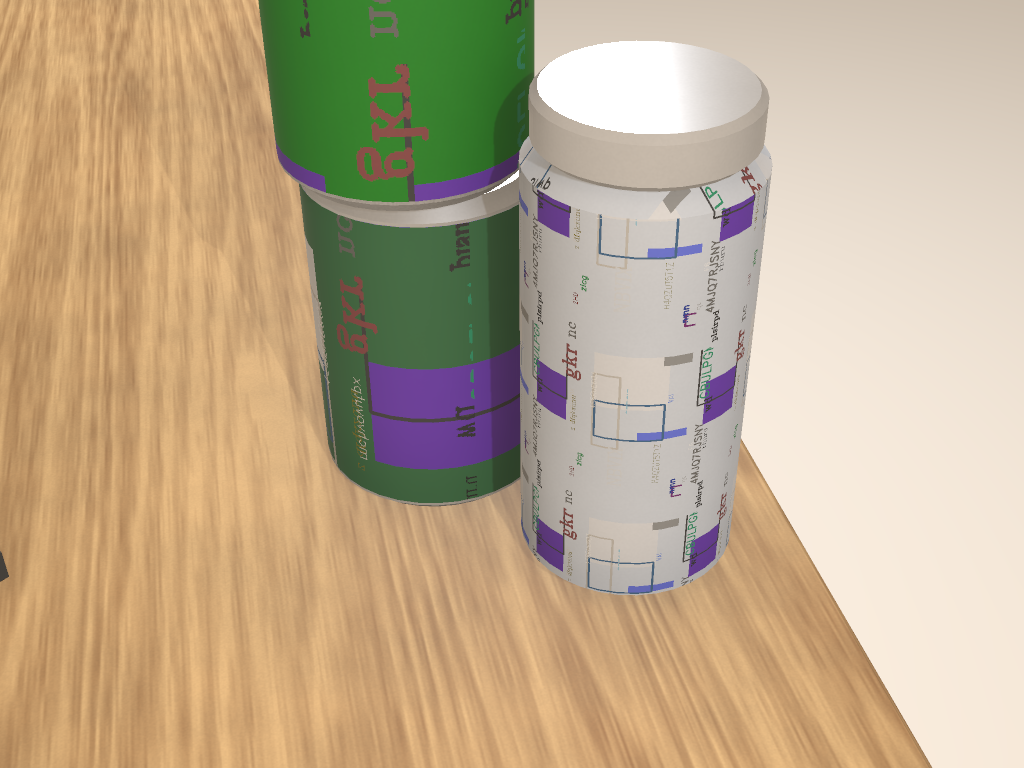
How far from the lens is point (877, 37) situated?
272.6 centimetres

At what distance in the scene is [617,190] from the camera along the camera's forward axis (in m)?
0.328

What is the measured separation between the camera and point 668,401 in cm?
35.9

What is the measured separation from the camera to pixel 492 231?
1.258 feet

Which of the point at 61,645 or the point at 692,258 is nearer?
the point at 692,258

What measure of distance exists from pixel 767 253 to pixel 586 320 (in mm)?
1760

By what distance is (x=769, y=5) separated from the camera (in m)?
2.869

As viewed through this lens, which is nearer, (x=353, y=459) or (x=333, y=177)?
(x=333, y=177)

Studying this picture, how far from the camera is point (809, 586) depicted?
0.411 metres

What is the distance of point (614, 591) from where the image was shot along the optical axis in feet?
1.311

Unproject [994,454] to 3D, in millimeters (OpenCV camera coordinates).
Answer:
(589, 86, 1673)

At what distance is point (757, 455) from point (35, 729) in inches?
54.10

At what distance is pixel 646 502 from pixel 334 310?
0.108m

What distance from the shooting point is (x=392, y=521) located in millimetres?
435

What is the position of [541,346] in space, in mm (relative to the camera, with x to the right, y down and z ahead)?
(8, -10, 365)

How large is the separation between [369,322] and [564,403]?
6.7 cm

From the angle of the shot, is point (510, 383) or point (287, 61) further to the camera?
point (510, 383)

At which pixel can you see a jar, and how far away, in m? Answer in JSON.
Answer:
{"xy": [637, 308], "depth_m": 0.341}
